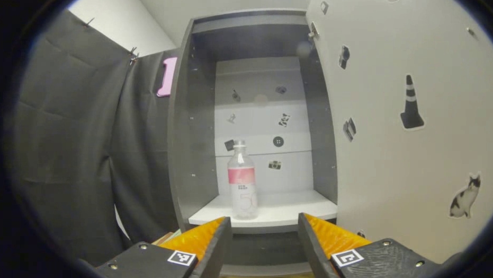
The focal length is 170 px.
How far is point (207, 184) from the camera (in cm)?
50.6
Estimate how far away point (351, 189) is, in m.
0.26
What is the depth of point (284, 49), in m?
0.62
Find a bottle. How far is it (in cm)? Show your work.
Pixel: (241, 165)
Opposite edges: (228, 180), (255, 178)
Size in the image = sqrt((255 - 228)^2 + (180 - 178)^2) = 27 px
Actual size ≈ 6.0 cm
Distance = focal length * actual size / size in the image = 170 * 6.0 / 27 = 37.8 cm
